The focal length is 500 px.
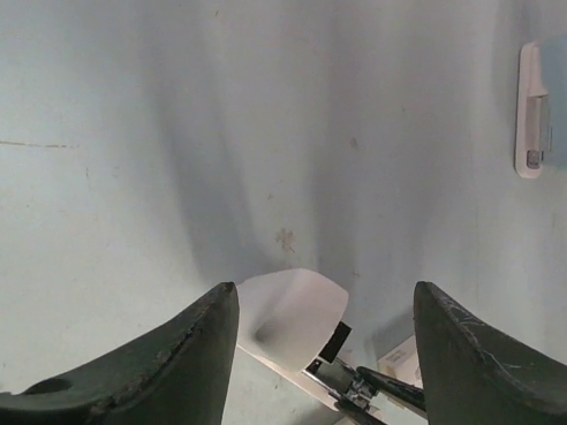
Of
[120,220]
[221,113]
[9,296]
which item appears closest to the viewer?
[9,296]

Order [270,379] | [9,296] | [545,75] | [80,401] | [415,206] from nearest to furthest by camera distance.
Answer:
1. [80,401]
2. [9,296]
3. [270,379]
4. [415,206]
5. [545,75]

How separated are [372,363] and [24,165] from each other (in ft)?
0.709

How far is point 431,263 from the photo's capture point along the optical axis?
32.8 centimetres

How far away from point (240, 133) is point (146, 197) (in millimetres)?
55

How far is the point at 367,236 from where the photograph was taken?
29.5 cm

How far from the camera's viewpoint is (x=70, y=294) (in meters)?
0.208

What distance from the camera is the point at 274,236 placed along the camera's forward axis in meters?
0.260

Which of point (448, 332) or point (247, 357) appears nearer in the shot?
point (448, 332)

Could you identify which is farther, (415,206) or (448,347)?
(415,206)

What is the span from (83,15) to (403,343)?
25.1 centimetres

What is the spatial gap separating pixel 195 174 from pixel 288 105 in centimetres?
6.3

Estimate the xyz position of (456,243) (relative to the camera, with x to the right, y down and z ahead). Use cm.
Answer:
(12.4, 2.2, 34.2)

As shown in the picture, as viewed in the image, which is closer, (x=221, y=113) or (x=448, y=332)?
(x=448, y=332)

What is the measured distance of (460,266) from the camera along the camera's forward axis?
0.345 m

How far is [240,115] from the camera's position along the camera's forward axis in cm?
24.6

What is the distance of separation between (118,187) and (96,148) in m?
0.018

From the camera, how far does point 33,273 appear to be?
0.200 m

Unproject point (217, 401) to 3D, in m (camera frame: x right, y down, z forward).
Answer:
(-0.016, 0.046, 0.120)

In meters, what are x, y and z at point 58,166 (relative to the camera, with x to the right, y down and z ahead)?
(-0.087, -0.018, 0.204)

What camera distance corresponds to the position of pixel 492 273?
369 millimetres

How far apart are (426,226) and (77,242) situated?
212 mm

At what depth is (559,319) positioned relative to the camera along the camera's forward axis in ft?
1.416
